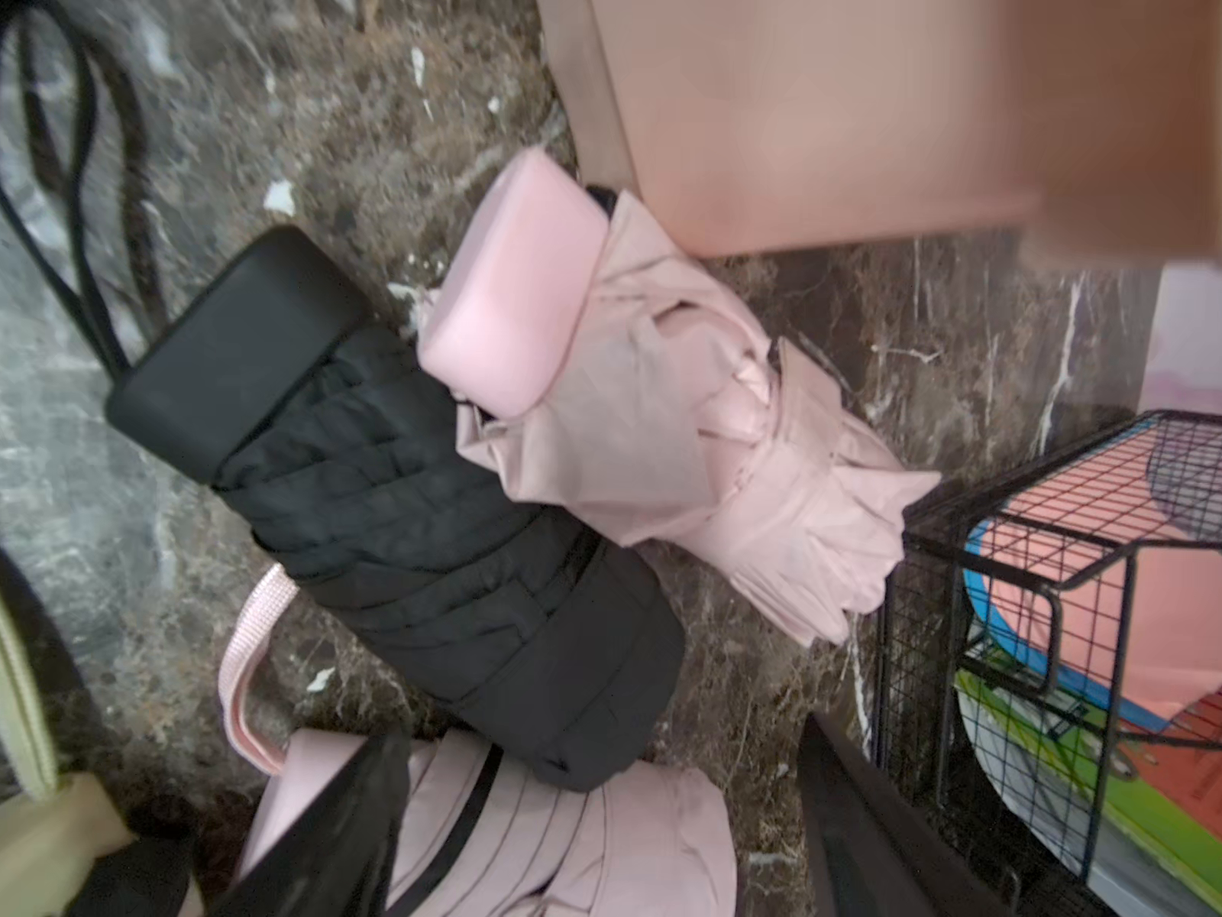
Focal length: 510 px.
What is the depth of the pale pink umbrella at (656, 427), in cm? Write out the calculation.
Real size ~ 6.1 cm
Opposite edges: (579, 517), (753, 315)
Apparent size = sqrt((753 - 579)**2 + (517 - 315)**2) = 267 px
Depth = focal length * real size / apparent size = 510 * 6.1 / 267 = 11.7 cm
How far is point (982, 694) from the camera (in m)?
0.303
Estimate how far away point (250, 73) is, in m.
0.117
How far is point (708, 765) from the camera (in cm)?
23.4
